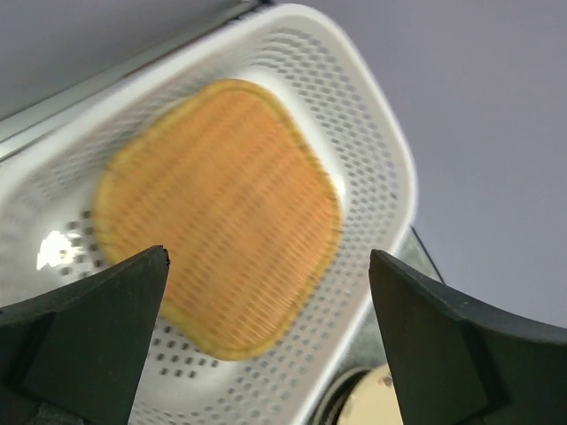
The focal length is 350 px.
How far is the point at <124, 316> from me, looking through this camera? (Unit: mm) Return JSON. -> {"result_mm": 108}
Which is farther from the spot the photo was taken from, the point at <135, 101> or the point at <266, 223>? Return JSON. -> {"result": "point at <266, 223>"}
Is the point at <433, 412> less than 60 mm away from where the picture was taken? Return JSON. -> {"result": false}
